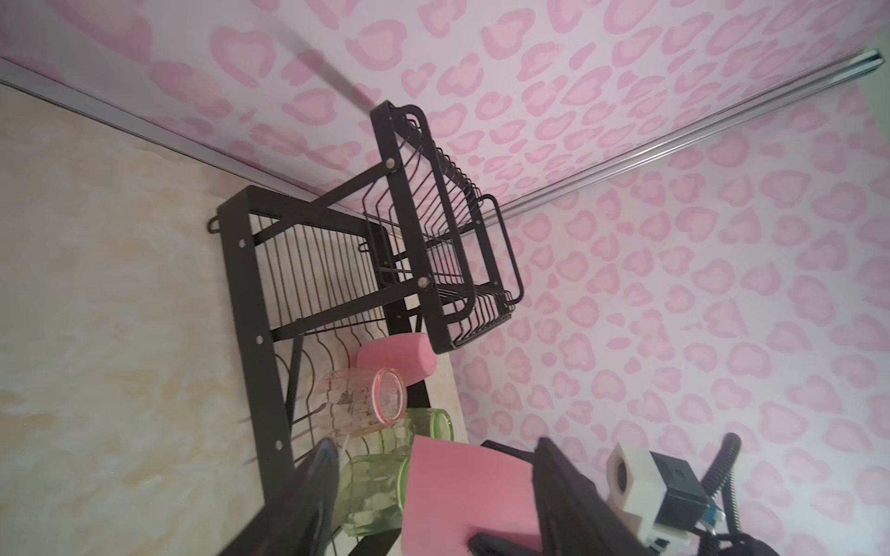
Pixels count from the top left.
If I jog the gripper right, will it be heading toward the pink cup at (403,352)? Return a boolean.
False
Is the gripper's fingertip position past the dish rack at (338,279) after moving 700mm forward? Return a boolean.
True
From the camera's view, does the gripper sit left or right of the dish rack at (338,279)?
right
